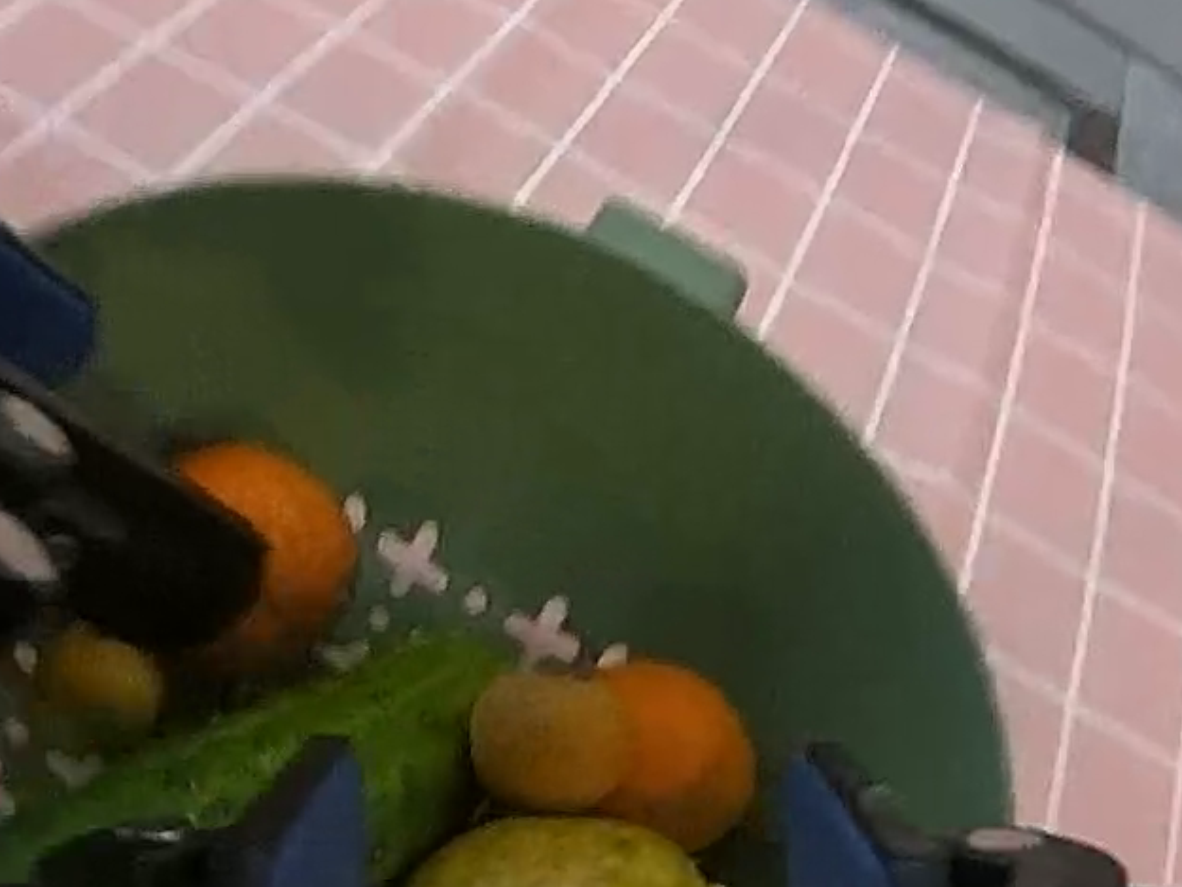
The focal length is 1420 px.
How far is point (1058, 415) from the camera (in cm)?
41.0
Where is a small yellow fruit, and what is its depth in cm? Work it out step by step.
Location: (545, 742)
Opposite edges: (470, 735), (628, 752)
Size in the image = √((628 - 470)² + (752 - 735)²) = 159 px
Actual size ≈ 2.6 cm
Depth = focal length × actual size / size in the image = 1420 × 2.6 / 159 = 23.2 cm
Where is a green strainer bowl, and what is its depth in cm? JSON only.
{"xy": [556, 434], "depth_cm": 27.9}
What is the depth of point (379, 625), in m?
0.287
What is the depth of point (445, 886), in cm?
20.3
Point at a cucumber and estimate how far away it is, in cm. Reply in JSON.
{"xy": [409, 698], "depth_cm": 23.1}
